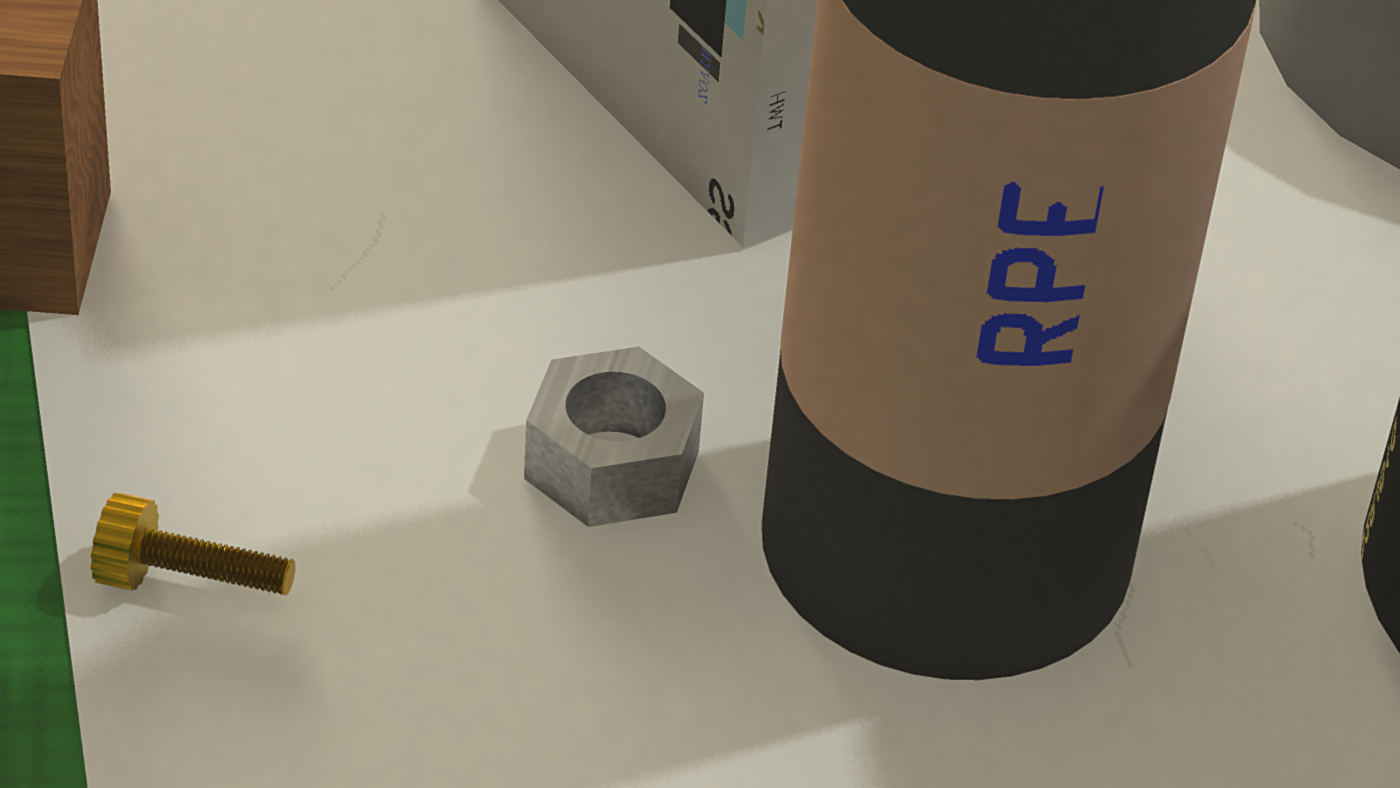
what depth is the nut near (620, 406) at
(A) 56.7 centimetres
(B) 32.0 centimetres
A
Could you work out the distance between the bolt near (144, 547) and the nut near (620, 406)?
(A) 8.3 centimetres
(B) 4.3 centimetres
A
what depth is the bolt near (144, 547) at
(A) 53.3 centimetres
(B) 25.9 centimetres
A
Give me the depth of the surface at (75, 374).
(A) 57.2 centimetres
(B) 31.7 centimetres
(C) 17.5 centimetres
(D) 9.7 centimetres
A
